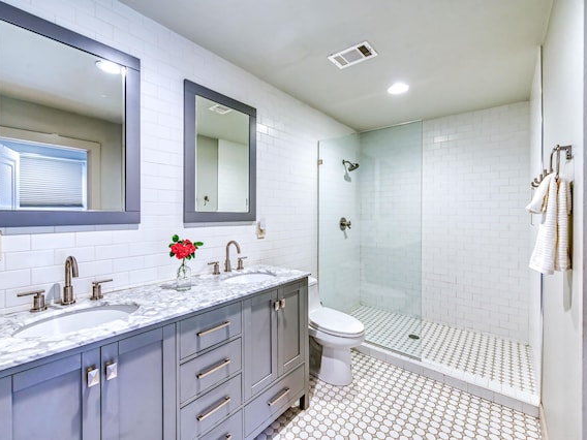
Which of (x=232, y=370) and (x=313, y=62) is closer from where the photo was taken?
(x=232, y=370)

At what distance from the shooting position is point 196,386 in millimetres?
1280

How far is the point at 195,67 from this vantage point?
1.90m

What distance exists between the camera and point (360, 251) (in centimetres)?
342

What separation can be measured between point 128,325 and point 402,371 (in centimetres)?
224

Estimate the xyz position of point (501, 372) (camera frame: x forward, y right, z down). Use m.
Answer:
(2.27, 1.68, 1.23)

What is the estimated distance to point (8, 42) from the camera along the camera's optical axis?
1204mm

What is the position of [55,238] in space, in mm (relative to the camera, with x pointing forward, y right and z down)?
(1316, -1111, 85)

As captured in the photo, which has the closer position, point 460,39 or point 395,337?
point 460,39

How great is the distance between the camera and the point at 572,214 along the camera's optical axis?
1.04 m

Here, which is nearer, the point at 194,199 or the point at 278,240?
the point at 194,199

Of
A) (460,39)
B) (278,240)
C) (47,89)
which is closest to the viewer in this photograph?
(47,89)

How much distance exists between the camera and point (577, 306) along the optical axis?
38.0 inches

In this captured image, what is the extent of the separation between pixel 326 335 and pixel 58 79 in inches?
87.1

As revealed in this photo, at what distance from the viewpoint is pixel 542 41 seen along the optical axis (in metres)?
1.79

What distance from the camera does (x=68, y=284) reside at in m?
1.30

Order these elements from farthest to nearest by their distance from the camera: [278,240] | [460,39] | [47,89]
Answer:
[278,240]
[460,39]
[47,89]

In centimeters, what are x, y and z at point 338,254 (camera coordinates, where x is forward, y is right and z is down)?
(322, 52, 40)

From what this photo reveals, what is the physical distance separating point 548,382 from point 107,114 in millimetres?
2859

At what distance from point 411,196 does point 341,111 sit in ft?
3.94

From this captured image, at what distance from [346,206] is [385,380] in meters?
1.80

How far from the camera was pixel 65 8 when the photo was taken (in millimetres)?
1346

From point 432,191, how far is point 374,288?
133 centimetres
